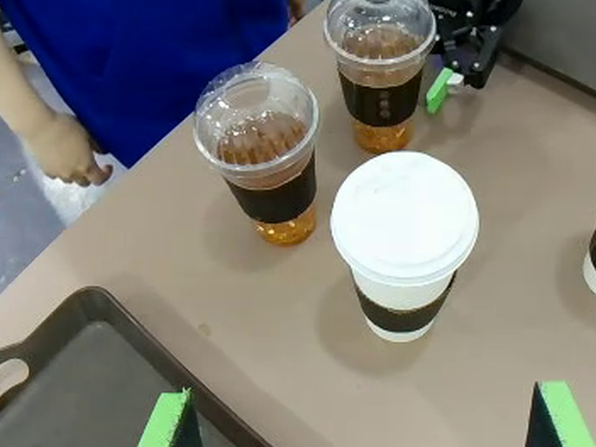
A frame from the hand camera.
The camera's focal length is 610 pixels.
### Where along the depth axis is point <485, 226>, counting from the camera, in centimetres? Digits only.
53.7

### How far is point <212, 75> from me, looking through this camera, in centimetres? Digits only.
77.0

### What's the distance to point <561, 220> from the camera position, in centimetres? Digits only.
52.9

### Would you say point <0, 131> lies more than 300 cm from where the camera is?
No.

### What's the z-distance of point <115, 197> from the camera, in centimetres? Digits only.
60.5

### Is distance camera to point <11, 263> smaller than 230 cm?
Yes.

